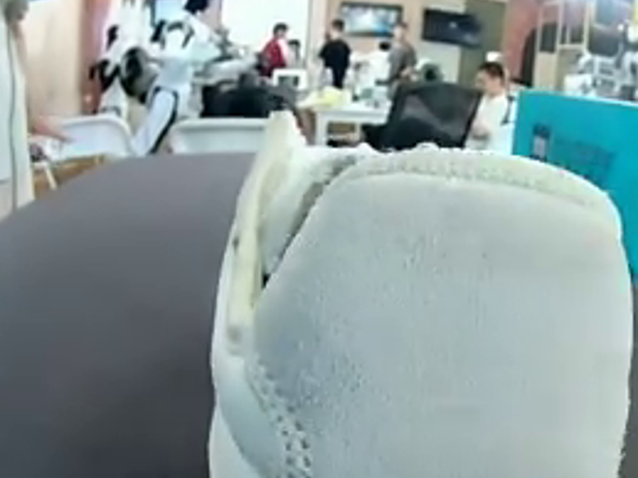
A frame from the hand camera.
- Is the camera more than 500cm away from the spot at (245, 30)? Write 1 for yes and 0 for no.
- 1
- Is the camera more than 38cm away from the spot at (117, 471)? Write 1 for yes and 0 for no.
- 0
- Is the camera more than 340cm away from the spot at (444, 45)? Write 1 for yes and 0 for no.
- 1
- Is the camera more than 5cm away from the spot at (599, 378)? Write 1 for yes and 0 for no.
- 1
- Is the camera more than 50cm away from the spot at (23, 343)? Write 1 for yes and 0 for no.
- 0
